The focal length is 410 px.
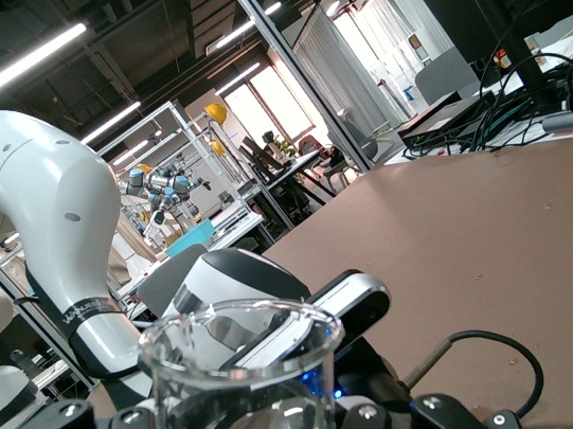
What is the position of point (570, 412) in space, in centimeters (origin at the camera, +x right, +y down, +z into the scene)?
(19.7, 13.8, 27.8)

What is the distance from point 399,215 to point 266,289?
60.0cm

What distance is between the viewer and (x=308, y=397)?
10.4cm

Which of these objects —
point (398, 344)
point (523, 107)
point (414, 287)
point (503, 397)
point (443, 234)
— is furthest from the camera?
point (523, 107)

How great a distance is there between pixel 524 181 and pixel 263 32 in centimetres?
101.5

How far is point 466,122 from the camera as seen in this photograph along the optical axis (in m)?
1.063

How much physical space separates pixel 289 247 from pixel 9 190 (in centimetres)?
86.8

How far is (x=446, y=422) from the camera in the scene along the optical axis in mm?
95

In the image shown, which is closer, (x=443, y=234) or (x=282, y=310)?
(x=282, y=310)

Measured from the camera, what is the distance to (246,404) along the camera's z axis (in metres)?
0.098

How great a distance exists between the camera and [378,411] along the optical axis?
109mm

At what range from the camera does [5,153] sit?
0.406 metres

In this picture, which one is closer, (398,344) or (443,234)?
(398,344)

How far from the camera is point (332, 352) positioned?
110 millimetres

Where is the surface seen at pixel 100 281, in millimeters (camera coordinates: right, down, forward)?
(-187, 67, 408)

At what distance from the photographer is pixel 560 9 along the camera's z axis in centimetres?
78.4

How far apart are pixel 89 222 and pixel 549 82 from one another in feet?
2.871
